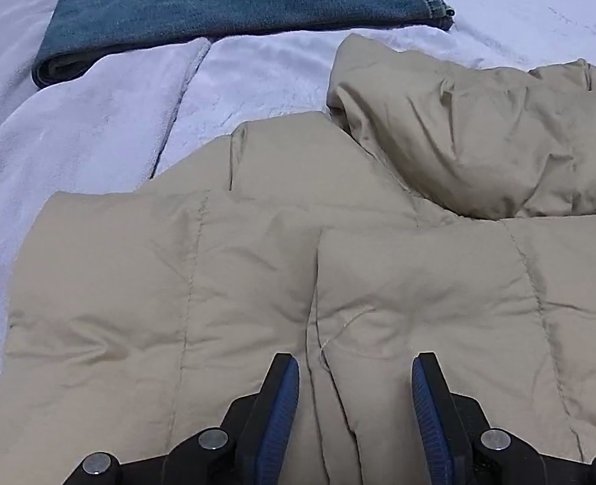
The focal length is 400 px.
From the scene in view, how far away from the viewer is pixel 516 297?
0.144 meters

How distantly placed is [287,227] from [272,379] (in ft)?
0.255

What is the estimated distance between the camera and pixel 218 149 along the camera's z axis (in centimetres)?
20.3

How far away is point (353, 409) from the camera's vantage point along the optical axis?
0.127m

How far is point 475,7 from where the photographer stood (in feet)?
1.273

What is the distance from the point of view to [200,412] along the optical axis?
0.433 ft

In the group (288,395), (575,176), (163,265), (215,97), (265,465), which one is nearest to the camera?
(265,465)

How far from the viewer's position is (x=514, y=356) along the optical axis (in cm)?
13.2

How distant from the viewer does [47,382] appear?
132 millimetres

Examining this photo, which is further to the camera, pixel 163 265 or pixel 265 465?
pixel 163 265

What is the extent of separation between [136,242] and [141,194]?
32 millimetres

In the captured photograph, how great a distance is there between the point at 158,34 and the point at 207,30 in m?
0.044

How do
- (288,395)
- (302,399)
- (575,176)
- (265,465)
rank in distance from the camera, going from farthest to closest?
(575,176), (302,399), (288,395), (265,465)

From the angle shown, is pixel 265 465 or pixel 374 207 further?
pixel 374 207

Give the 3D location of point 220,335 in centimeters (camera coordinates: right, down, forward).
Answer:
(-3.0, 3.4, 14.4)

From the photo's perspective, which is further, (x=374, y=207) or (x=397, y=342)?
(x=374, y=207)

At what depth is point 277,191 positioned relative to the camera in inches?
7.28

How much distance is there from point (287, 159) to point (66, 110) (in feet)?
0.646

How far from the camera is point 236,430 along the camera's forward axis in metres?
0.085

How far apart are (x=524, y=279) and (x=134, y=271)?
0.537 ft

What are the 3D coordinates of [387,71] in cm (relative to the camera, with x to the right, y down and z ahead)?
(4.8, -9.7, 20.5)

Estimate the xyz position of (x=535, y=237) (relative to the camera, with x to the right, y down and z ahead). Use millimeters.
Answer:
(108, -3, 159)

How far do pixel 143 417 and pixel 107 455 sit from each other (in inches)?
2.64
